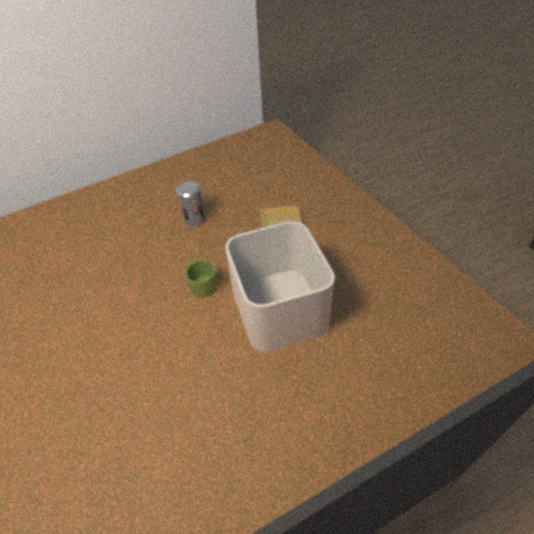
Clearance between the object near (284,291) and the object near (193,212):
255 millimeters
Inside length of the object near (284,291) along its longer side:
204 millimeters
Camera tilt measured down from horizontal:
48 deg
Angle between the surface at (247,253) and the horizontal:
90 deg
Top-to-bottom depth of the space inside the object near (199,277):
55 millimeters
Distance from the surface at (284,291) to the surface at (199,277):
225 millimeters
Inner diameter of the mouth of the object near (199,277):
68 millimeters
